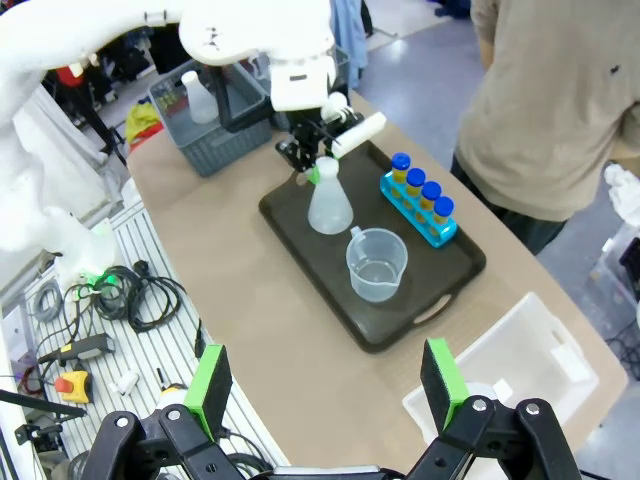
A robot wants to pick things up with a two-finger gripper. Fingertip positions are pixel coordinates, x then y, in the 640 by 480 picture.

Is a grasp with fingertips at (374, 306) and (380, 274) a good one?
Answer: Yes

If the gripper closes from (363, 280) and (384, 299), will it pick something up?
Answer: No

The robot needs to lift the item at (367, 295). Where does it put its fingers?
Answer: [[346, 282], [401, 289]]

